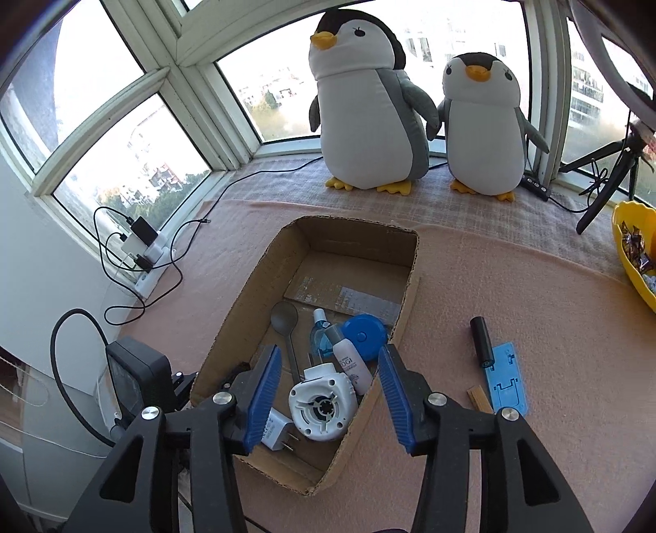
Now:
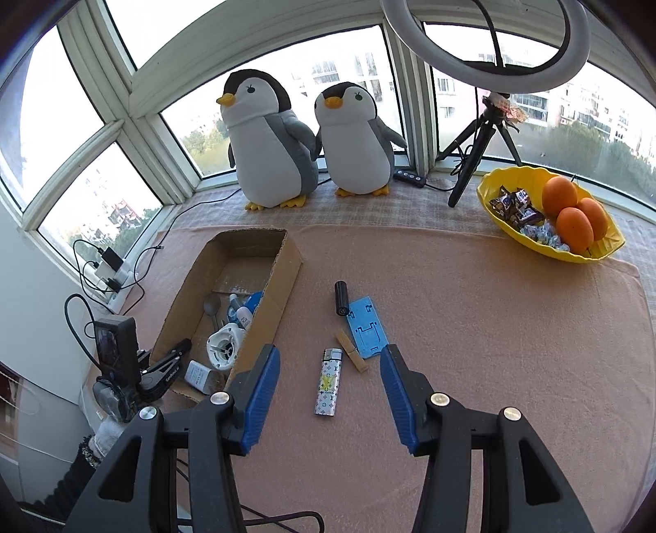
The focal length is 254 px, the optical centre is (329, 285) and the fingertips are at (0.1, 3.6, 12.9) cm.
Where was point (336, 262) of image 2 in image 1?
[466, 284]
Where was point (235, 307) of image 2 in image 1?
[332, 337]
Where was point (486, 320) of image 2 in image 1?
[609, 383]
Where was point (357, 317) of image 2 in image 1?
[497, 369]
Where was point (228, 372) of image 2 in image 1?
[326, 445]
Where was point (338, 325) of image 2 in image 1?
[472, 377]
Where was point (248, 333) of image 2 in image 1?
[365, 396]
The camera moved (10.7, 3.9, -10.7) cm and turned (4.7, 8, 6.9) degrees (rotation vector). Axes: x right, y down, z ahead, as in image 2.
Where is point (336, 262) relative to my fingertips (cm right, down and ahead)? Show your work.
Same point in image 1: (466, 284)
Lens distortion: too large to triangulate
Estimated depth ~ 38.3 cm
Right of the camera = (x - centre x) * depth / focal length = (336 - 329) * 38.3 / 254 = 1.1 cm
Down from the camera = (y - centre y) * depth / focal length = (262 - 285) * 38.3 / 254 = -3.5 cm
From the fingertips = (right, down, depth) - fingertips = (1.1, -3.5, 38.3) - (0.1, 3.6, 12.9) = (1.0, -7.1, 25.4) cm
Between the fingers? no
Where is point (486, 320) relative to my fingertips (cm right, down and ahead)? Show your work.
Same point in image 1: (609, 383)
Lens distortion: too large to triangulate
Estimated depth ~ 26.9 cm
Right of the camera ~ 19.5 cm
Down from the camera ~ 4.3 cm
From the fingertips = (right, down, depth) - fingertips = (19.5, 4.3, 26.9) - (0.1, 3.6, 12.9) = (19.4, 0.7, 14.0) cm
Between the fingers? no
